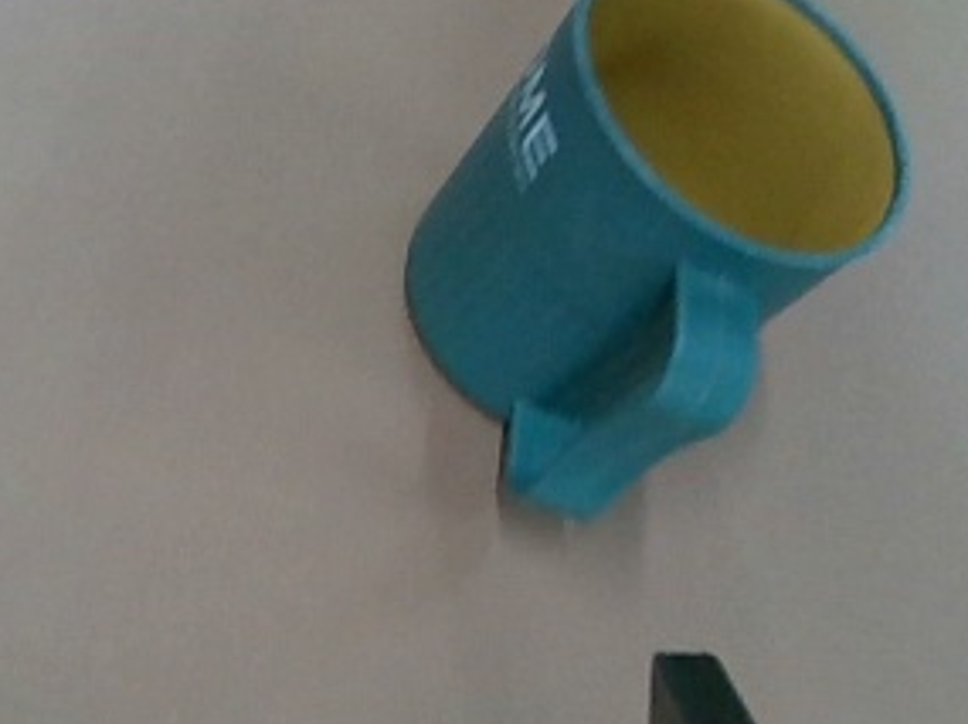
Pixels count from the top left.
Tell me the width of the teal cup at 579,334 in the real world. Report lengths in cm. Leave out the unit.
7.1
How far does the teal cup at 579,334 extend at its longest? Report lengths in cm. Leave out the unit.
11.6
